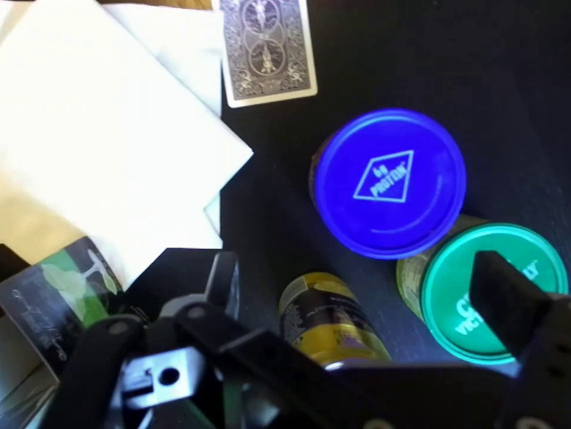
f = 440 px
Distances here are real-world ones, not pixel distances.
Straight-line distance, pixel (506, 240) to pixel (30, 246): 31 centimetres.
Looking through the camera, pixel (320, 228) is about 32 centimetres away.
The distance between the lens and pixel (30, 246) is 30 centimetres.
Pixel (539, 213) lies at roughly 33 centimetres from the camera.
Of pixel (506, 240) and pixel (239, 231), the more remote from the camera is pixel (239, 231).
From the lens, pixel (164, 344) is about 11 centimetres away.
